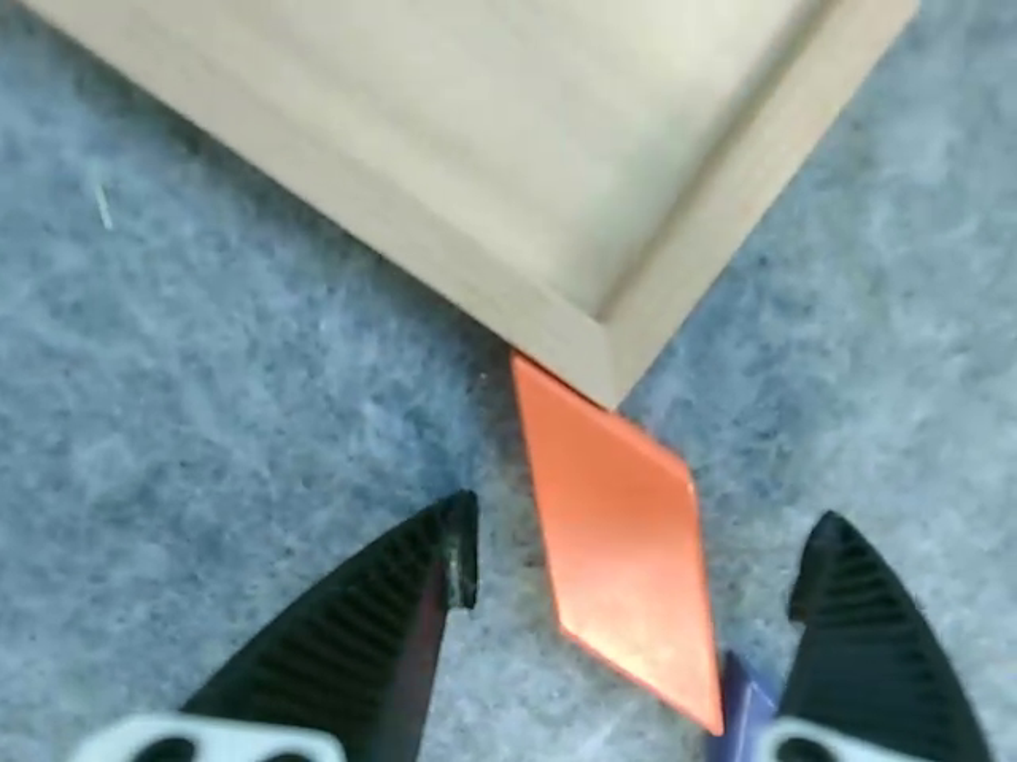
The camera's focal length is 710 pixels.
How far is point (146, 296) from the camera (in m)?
0.107
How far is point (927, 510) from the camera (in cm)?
12.5
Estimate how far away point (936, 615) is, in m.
0.131
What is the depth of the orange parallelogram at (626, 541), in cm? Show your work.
Real size: about 2.4 cm
Edges: (547, 555), (699, 529)
Size in the image = sqrt((699 - 547)^2 + (555 - 529)^2) = 154 px
Distance = focal length * real size / size in the image = 710 * 2.4 / 154 = 11.1 cm
